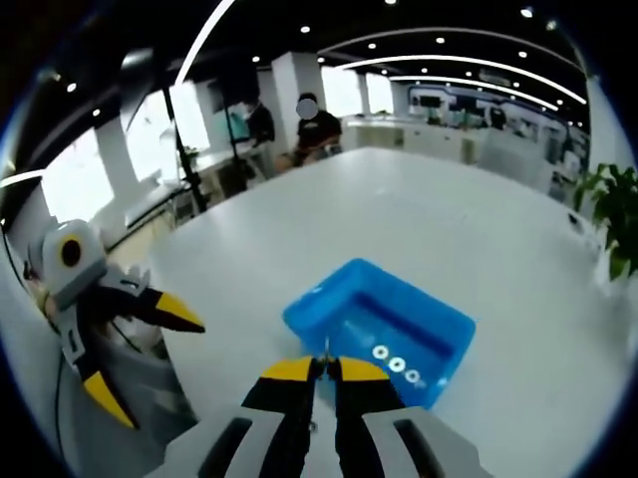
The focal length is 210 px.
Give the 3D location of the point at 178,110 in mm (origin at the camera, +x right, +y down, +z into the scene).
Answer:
(-2635, -2686, 2500)

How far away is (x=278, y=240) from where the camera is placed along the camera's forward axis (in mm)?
425

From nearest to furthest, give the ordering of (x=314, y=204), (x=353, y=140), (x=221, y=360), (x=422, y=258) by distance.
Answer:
(x=221, y=360) < (x=422, y=258) < (x=314, y=204) < (x=353, y=140)

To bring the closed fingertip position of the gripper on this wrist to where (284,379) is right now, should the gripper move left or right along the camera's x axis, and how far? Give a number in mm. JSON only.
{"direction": "left", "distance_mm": 20}

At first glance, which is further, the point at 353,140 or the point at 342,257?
the point at 353,140

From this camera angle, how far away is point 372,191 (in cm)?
55.9

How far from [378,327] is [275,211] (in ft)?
1.334

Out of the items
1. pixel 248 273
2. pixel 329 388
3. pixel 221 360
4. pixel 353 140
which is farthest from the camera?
pixel 353 140

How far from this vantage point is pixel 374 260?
1.105 ft

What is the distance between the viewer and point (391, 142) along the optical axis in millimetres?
2881

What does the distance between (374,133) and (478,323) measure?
11.243 ft

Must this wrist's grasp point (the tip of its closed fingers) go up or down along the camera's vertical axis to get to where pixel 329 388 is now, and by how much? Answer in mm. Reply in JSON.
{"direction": "down", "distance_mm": 77}

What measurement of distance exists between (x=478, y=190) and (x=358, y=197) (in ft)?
1.350

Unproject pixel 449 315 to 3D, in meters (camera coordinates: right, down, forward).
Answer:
(0.129, 0.061, 0.182)

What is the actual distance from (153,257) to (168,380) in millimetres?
422

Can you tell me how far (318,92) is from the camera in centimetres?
312.6

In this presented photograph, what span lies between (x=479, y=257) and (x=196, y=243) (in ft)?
2.062

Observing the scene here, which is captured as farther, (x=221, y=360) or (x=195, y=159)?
(x=195, y=159)

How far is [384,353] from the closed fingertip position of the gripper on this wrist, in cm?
11.5

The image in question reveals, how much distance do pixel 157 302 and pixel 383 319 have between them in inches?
9.63

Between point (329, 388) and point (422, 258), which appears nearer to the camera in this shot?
point (329, 388)

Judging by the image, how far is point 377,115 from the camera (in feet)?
14.311

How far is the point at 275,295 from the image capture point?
30.6cm

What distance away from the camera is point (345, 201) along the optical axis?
52.4cm

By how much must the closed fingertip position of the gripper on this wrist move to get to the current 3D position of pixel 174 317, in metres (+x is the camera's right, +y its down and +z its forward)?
(-0.124, -0.012, 0.011)

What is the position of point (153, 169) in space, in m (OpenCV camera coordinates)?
(-3.088, -1.574, 2.692)

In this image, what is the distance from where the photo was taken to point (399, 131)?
8.755 feet
